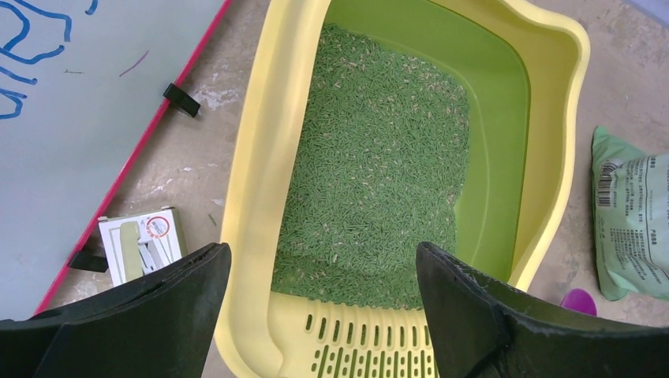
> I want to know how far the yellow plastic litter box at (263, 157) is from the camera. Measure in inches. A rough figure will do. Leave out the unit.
9
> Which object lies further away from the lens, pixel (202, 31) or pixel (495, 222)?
pixel (495, 222)
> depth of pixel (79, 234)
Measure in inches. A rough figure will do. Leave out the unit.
10
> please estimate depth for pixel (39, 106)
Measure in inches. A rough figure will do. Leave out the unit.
8
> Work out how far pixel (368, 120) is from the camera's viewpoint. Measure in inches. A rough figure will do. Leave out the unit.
14
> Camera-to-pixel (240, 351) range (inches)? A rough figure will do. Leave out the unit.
9
